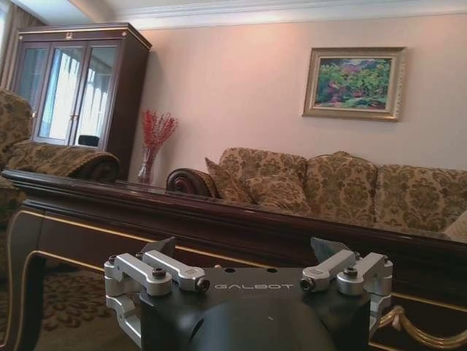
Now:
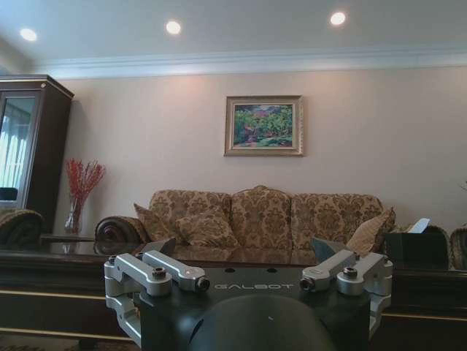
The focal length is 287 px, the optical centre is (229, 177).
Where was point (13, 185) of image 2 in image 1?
[96, 133]
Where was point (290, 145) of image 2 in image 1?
[383, 107]
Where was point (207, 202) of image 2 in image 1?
[280, 164]
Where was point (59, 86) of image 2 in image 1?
[138, 35]
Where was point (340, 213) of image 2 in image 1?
[441, 191]
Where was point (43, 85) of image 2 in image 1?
[124, 33]
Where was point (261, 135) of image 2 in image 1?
[348, 94]
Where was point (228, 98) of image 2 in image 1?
[313, 50]
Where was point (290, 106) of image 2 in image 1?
[389, 60]
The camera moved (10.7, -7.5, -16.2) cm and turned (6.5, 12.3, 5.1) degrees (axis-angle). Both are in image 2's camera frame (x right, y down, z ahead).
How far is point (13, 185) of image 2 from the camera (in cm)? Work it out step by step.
Same point in image 1: (96, 133)
Lens distortion: small
Without the rotation = (96, 133) rotated by (-6.5, -12.3, -5.1) degrees = (11, 179)
Shift in y = 179 - 185 = -6 px, too small to triangulate
Depth ~ 274.9 cm
